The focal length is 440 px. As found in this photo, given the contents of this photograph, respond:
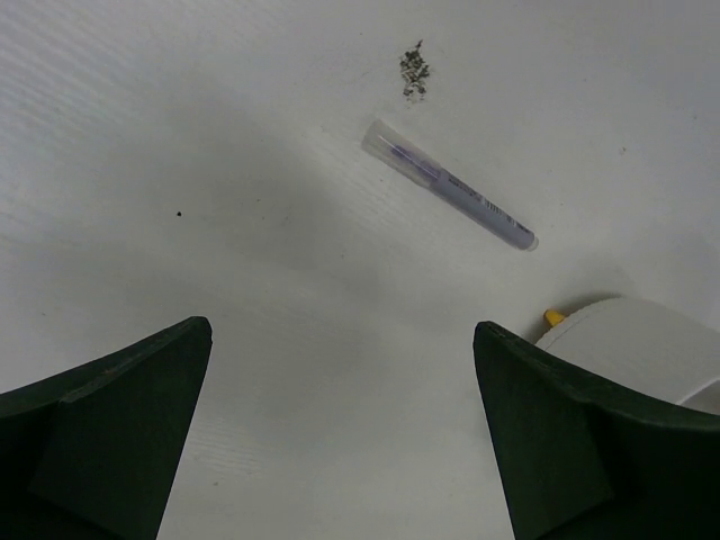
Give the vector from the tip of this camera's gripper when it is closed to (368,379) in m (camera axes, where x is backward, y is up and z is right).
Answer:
(-0.108, -0.043, 0.013)

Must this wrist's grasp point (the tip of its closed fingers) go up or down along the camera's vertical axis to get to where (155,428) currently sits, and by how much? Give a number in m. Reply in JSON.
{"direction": "down", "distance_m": 0.021}

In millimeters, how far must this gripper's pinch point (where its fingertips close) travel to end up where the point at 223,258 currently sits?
76

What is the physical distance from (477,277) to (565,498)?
0.577 feet

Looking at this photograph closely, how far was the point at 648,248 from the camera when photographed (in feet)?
0.950

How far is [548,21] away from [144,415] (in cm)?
22.5

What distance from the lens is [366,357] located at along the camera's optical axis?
0.250 m

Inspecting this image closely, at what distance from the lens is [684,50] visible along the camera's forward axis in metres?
0.230

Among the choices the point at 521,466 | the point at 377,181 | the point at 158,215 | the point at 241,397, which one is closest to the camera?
the point at 521,466

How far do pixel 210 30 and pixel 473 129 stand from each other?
12.2 cm

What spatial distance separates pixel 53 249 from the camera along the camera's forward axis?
0.566 feet

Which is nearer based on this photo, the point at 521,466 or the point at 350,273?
the point at 521,466

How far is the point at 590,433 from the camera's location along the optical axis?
0.075 meters

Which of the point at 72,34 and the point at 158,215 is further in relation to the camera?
the point at 158,215

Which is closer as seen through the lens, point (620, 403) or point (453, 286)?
point (620, 403)

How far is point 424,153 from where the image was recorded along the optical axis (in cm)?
20.6

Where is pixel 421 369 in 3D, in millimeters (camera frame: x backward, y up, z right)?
(-269, -56, 40)

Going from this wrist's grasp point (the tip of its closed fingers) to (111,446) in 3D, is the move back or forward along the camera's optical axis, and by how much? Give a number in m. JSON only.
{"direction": "back", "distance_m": 0.058}

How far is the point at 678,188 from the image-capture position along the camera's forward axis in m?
0.274

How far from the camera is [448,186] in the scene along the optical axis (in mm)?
211

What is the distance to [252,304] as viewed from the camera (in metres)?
0.212

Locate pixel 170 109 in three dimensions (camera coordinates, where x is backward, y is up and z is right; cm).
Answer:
(-16.5, 6.3, -7.0)

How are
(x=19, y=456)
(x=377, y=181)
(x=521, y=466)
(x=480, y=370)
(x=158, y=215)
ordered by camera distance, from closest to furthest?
1. (x=19, y=456)
2. (x=521, y=466)
3. (x=480, y=370)
4. (x=158, y=215)
5. (x=377, y=181)

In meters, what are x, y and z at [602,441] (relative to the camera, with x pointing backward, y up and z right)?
(-0.071, -0.027, 0.040)

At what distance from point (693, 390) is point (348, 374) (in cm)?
16.9

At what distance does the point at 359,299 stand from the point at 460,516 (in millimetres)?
239

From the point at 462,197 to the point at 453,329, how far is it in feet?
0.277
